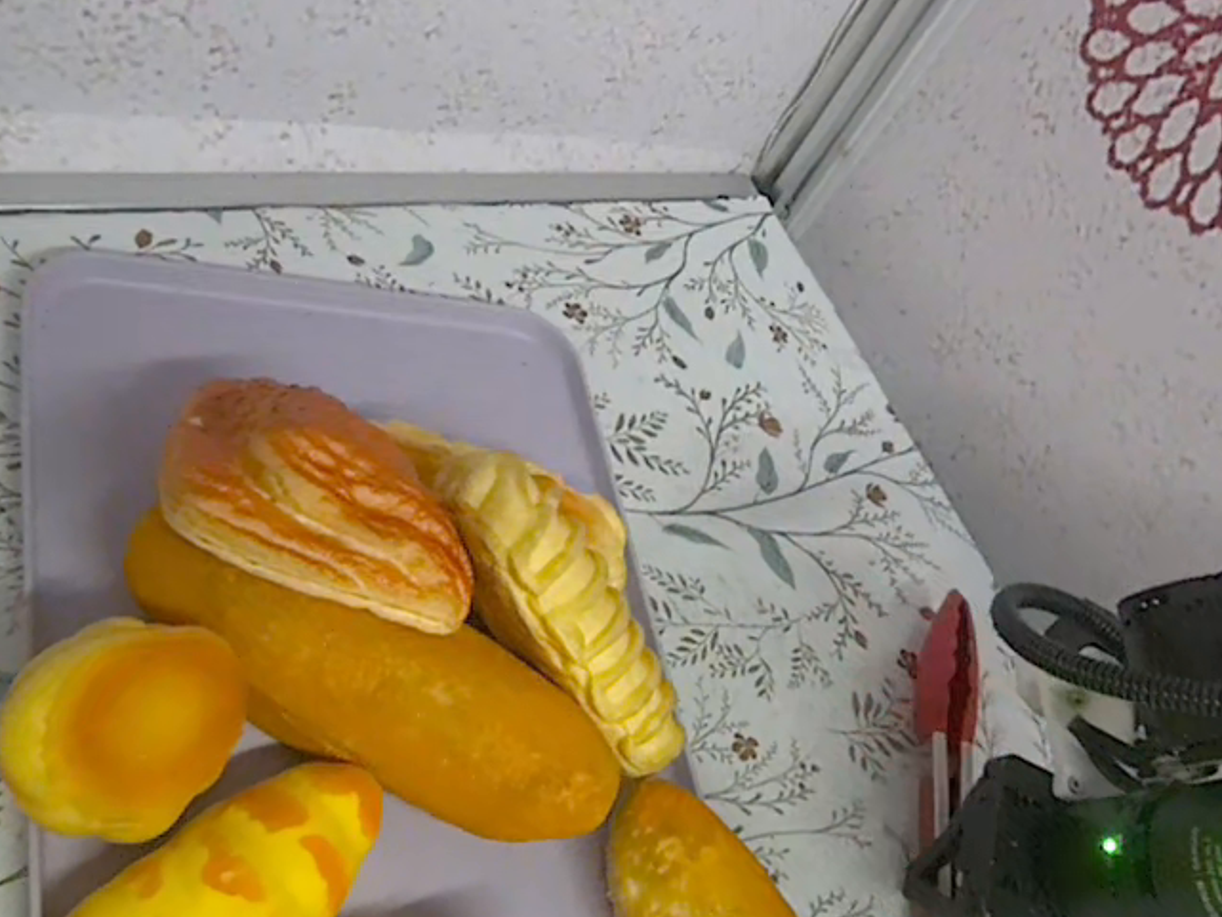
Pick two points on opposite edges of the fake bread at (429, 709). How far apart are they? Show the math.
True size ≈ 20.1 cm
Edge pixels: (124, 557), (615, 802)
Size in pixels = √((615 - 124)² + (802 - 557)²) = 549 px
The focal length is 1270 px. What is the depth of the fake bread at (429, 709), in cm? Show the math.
Distance = focal length · true size / size in pixels = 1270 · 20.1 / 549 = 46.5 cm
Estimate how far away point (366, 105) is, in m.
0.700
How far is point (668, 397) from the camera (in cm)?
71.5
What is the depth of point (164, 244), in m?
0.608
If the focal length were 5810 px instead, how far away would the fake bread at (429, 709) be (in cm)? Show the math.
Distance = focal length · true size / size in pixels = 5810 · 20.1 / 549 = 212.7 cm
